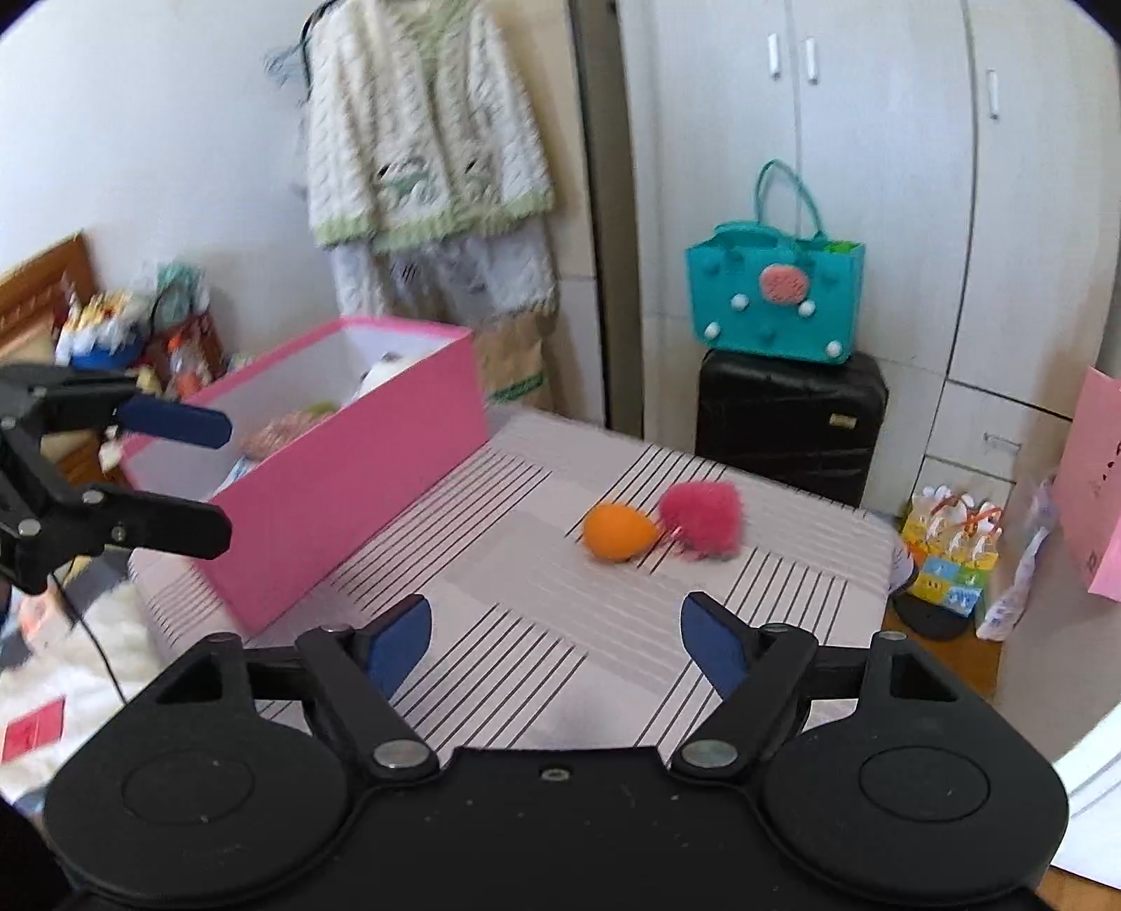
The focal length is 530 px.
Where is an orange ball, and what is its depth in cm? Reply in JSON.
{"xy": [621, 533], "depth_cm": 34.7}
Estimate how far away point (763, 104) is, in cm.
73.7
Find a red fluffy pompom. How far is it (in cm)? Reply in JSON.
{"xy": [701, 519], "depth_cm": 34.2}
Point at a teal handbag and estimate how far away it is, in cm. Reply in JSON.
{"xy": [775, 302], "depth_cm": 78.9}
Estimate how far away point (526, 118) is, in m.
1.002
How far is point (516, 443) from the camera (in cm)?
49.2
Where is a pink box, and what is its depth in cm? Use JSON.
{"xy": [351, 484], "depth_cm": 37.0}
